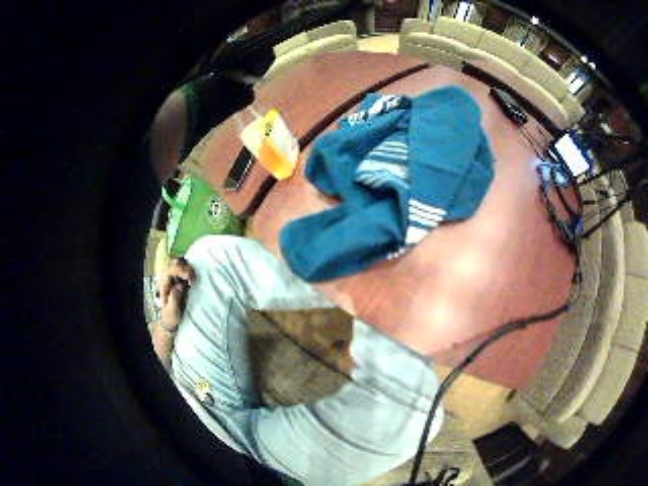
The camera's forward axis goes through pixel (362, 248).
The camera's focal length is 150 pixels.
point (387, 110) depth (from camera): 17.3 cm
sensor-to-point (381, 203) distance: 16.3 cm
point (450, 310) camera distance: 17.9 cm
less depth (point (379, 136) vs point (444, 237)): point (379, 136)
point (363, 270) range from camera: 18.8 cm
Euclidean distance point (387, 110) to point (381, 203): 15.6 cm
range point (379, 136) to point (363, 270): 17.1 cm
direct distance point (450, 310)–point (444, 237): 9.9 cm
